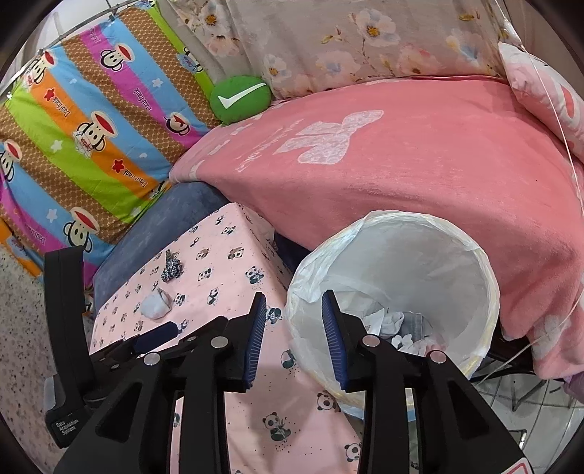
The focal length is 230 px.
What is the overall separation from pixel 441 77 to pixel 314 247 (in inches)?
30.19

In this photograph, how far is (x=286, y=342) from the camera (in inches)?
9.84

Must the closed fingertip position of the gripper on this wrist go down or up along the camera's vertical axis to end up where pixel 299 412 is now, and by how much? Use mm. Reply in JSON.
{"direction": "down", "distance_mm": 136}

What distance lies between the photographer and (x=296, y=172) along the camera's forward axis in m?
0.43

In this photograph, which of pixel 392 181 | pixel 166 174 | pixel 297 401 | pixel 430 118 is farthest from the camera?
pixel 166 174

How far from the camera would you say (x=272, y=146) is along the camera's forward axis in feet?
1.91

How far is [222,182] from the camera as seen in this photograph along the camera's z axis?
2.210 ft

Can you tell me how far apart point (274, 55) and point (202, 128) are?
56.4 centimetres

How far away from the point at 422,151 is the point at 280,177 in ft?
0.95

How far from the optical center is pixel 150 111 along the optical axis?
2.651 ft

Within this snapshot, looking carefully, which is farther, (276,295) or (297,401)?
(276,295)

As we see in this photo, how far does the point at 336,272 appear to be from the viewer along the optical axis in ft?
1.04

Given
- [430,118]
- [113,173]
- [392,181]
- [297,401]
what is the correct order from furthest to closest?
[113,173] > [430,118] > [392,181] > [297,401]

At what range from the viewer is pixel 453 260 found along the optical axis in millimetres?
250

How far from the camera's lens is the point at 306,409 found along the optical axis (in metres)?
0.19

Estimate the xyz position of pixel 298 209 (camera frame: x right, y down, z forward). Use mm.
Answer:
(10, -80, 501)

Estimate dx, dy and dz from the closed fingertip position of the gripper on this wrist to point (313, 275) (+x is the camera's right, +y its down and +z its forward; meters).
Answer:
(0.024, 0.002, 0.157)

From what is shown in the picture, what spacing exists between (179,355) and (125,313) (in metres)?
0.56

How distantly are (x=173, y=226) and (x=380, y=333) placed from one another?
750 millimetres

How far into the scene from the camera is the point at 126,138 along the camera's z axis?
0.76m

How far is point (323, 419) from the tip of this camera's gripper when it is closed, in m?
0.14

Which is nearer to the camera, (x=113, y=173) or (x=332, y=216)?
(x=332, y=216)

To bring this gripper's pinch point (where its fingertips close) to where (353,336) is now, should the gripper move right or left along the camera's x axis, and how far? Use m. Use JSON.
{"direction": "right", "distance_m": 0.024}

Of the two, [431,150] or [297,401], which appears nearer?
[297,401]

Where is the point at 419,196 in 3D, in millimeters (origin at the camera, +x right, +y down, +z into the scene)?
(177, -69, 277)

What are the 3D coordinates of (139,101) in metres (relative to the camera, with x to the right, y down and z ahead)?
(-0.749, -0.703, 0.737)

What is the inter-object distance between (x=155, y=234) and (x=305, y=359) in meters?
0.75
